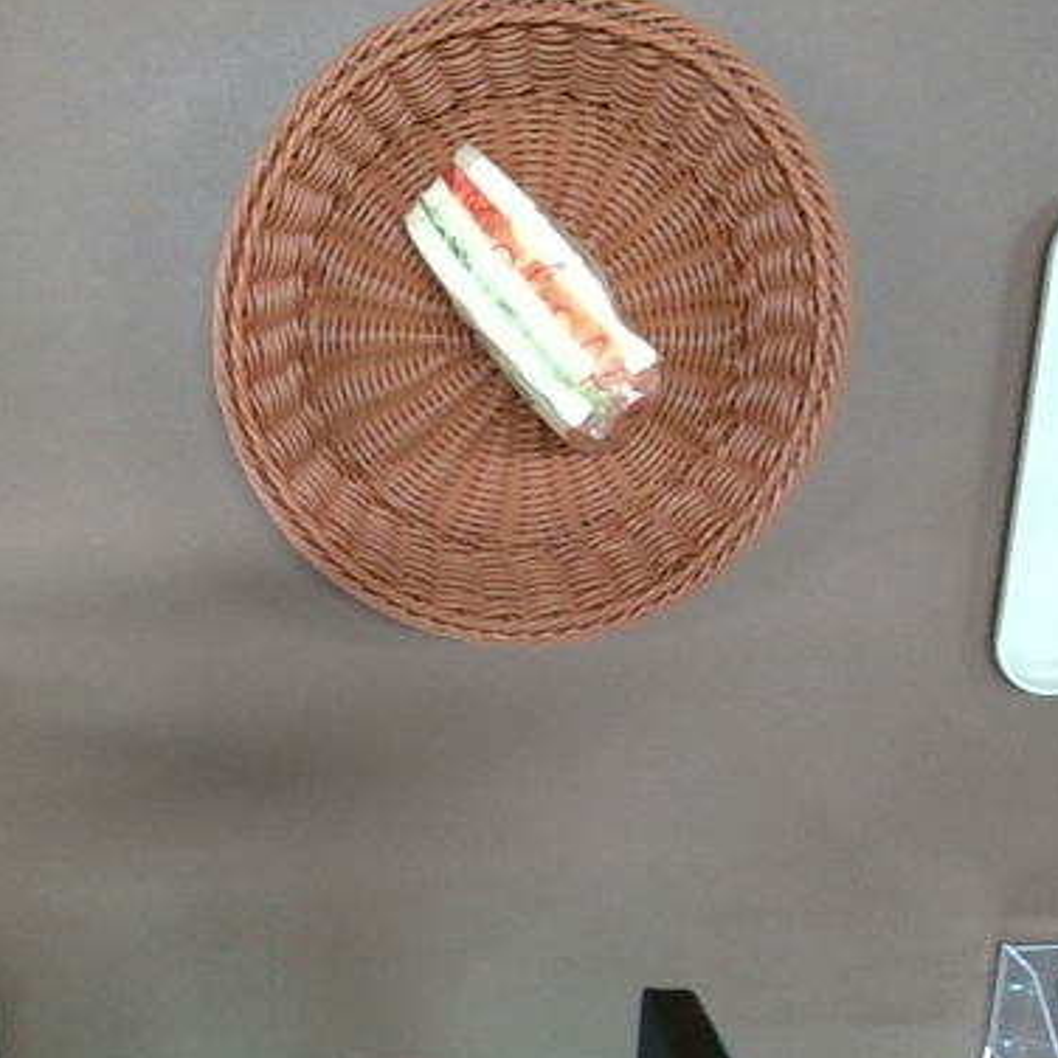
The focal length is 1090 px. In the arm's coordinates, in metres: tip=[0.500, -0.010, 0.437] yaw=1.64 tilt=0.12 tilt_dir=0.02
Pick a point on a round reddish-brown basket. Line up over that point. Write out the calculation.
Round reddish-brown basket: pixel (344, 445)
Spot straight below the gripper: (383, 532)
Offset right in the picture ≈ -0.020 m
Offset up in the picture ≈ 0.043 m
Picture right, in the arm's axes = (cos(yaw), sin(yaw)) = (cos(1.64), sin(1.64)) = (-0.069, 0.998)
Picture up, in the arm's axes = (-sin(yaw), cos(yaw)) = (-0.998, -0.069)
Move = offset right × picture right + offset up × picture up = -0.020 × (-0.069, 0.998) + 0.043 × (-0.998, -0.069) = (-0.042, -0.023) m
Target = tip + move = (0.500, -0.010) + (-0.042, -0.023) = (0.458, -0.033) m
Length of the move = √((-0.042)² + (-0.023)²) = 0.048 m
Lined up before the move (within 0.02 m)? 0.048 ≥ 0.02, so no
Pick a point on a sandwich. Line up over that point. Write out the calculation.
Sandwich: pixel (530, 291)
Spot straight below the gripper: (383, 532)
Offset right in the picture ≈ 0.065 m
Offset up in the picture ≈ 0.115 m
Picture right, in the arm's axes = (cos(yaw), sin(yaw)) = (cos(1.64), sin(1.64)) = (-0.069, 0.998)
Picture up, in the arm's axes = (-sin(yaw), cos(yaw)) = (-0.998, -0.069)
Move = offset right × picture right + offset up × picture up = 0.065 × (-0.069, 0.998) + 0.115 × (-0.998, -0.069) = (-0.119, 0.057) m
Target = tip + move = (0.500, -0.010) + (-0.119, 0.057) = (0.381, 0.047) m
Length of the move = √((-0.119)² + 0.057²) = 0.132 m
Lined up before the move (within 0.02 m)? 0.132 ≥ 0.02, so no
